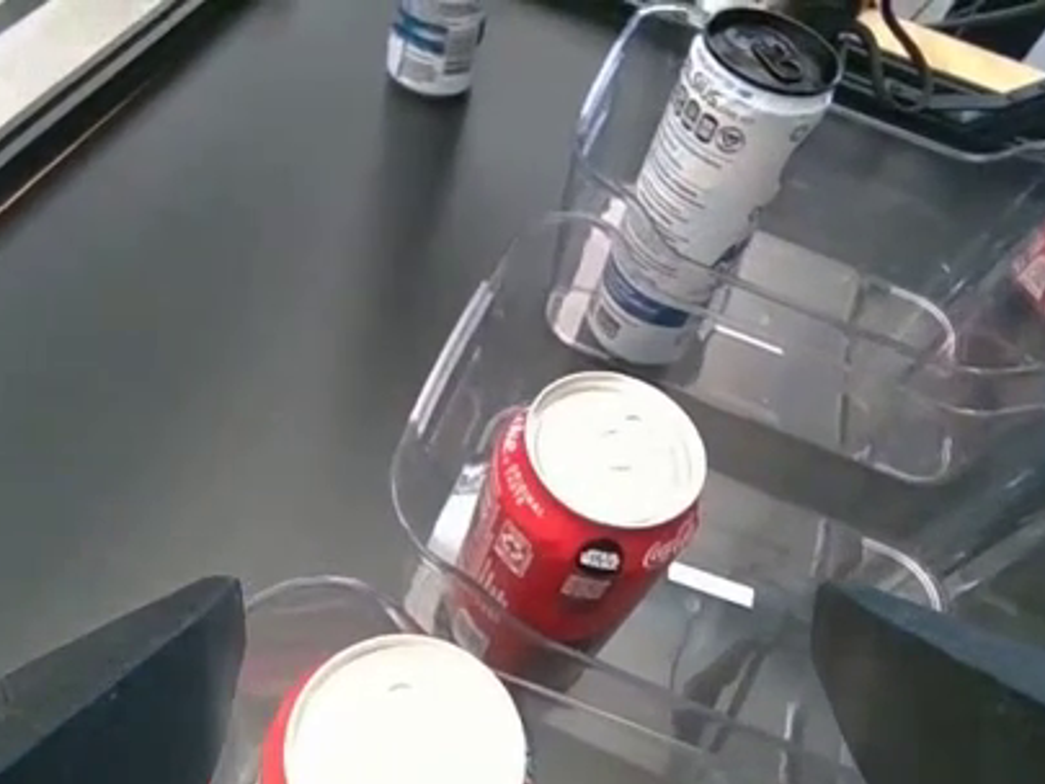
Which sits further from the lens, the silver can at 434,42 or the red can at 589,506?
The silver can
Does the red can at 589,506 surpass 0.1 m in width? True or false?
False
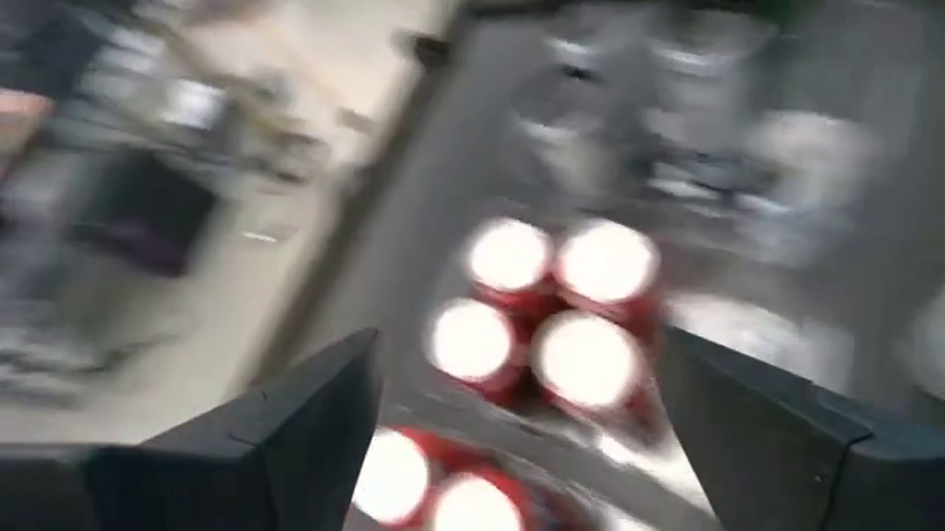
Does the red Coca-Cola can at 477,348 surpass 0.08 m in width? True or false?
False
